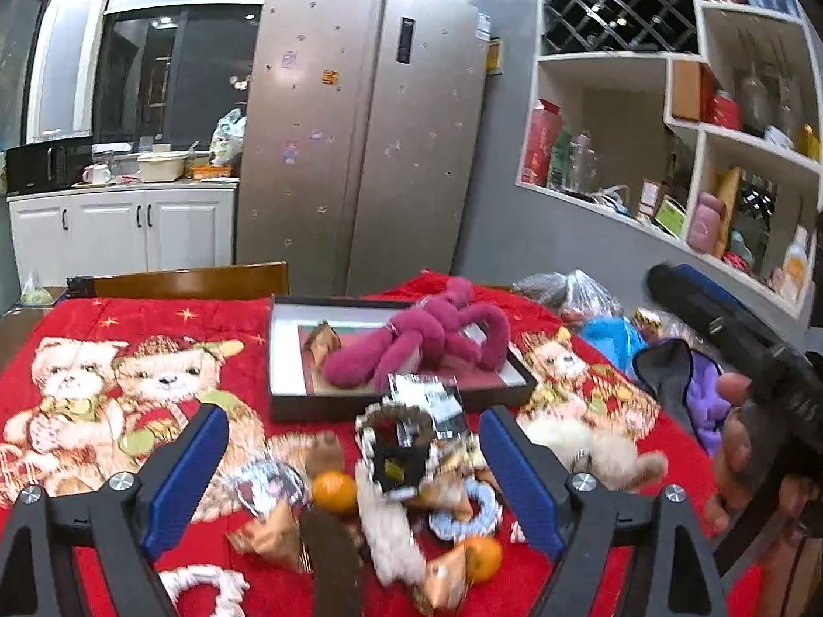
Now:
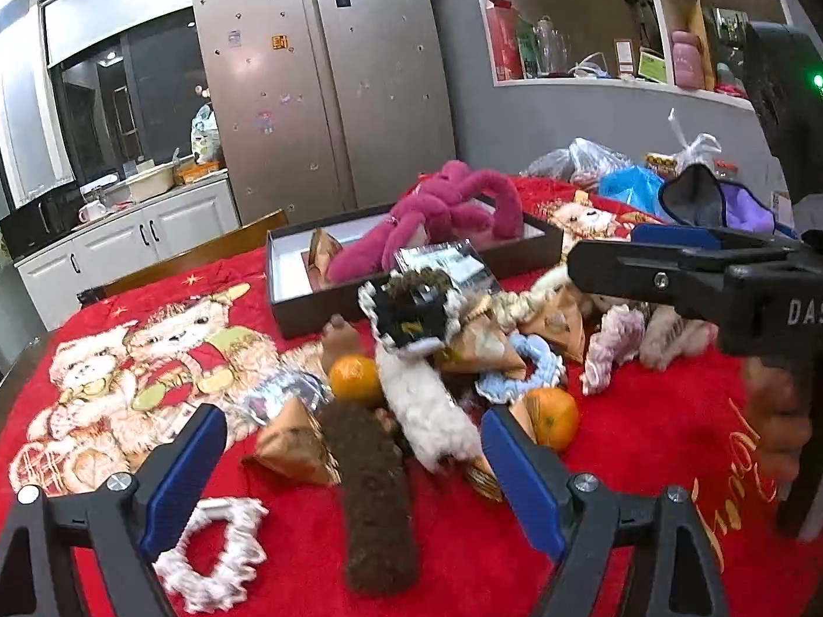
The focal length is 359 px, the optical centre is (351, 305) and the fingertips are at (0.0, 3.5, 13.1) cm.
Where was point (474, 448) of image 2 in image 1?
[421, 577]
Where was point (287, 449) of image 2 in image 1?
[277, 548]
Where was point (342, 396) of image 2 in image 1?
[323, 506]
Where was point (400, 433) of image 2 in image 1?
[366, 551]
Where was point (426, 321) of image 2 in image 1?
[408, 469]
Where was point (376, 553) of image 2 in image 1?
out of view
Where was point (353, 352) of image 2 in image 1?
[337, 467]
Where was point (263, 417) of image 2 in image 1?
[249, 501]
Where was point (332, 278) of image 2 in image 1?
[326, 374]
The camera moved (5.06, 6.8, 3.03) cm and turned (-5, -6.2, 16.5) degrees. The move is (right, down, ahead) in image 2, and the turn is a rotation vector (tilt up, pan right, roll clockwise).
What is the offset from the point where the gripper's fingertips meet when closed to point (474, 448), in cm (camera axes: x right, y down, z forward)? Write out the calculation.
Same point in image 1: (421, 577)
Lens distortion: too large to triangulate
Estimated depth ≈ 15.0 cm
Right of the camera ≈ 5.7 cm
Down from the camera ≈ 6.6 cm
Offset = (right, down, depth) - fingertips = (5.7, 6.6, 15.0) - (0.0, 3.5, 13.1) = (5.7, 3.1, 1.9) cm
Would closing now pinch that exact spot? no
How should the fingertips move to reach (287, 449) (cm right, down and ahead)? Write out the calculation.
Same point in image 1: (277, 548)
Lens distortion: noticeable, but triangulation still works here
Without the rotation = (277, 548) rotated by (5, 6.2, -16.5) degrees = (382, 509)
Shift in x = 382 - 287 = 95 px
Pixels from centre = 382 - 351 = 31 px
Depth = (focal length · move right - pixels from centre · move ahead) / shift = (359 · 5.06 - 31 · 3.03) / 95 = (1816.54 - 93.93) / 95 = 1722.61 / 95 = 18.1 cm
Right of the camera ≈ -3.5 cm
Down from the camera ≈ 7.8 cm
Offset = (right, down, depth) - fingertips = (-3.5, 7.8, 18.1) - (0.0, 3.5, 13.1) = (-3.5, 4.3, 5.0) cm
Would closing now pinch that exact spot? no
